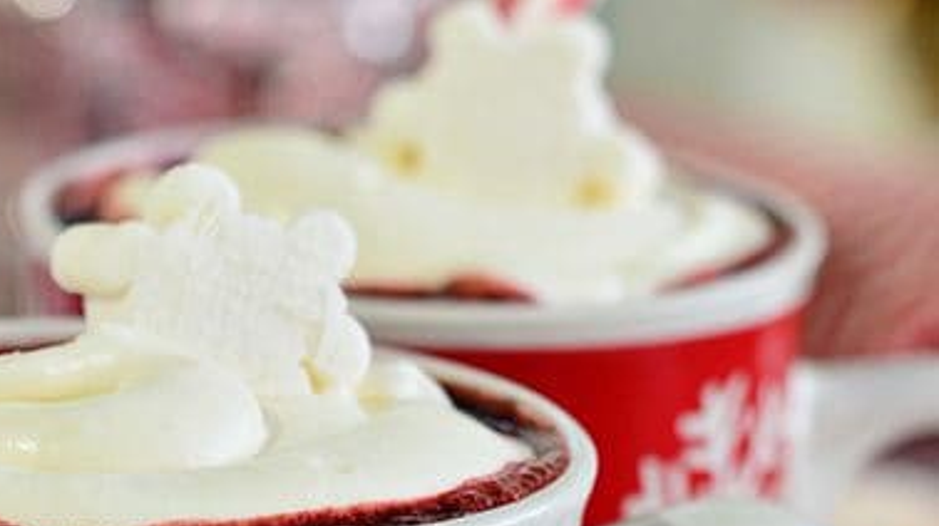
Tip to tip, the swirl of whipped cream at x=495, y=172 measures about 7.6 centimeters.
